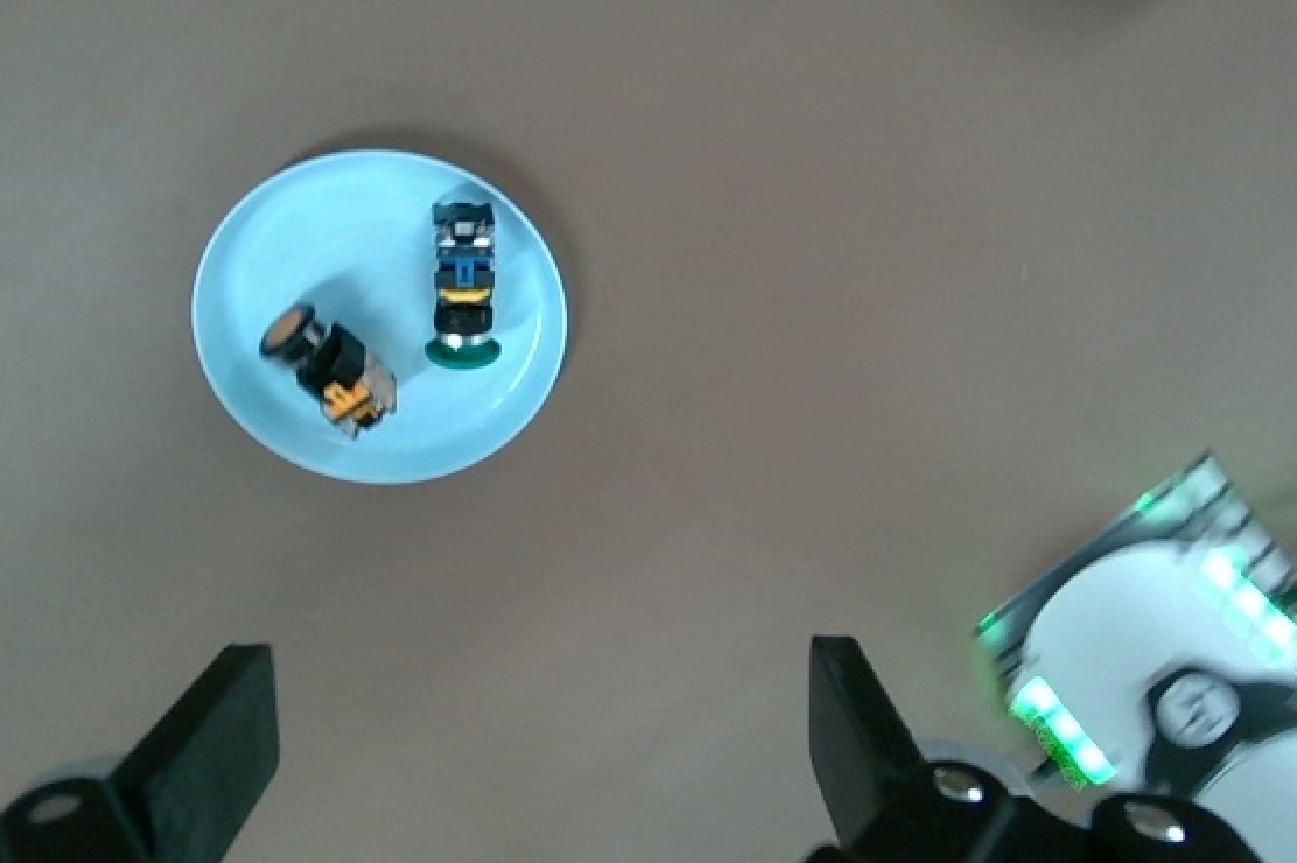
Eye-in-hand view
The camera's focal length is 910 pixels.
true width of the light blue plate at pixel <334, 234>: 0.184 metres
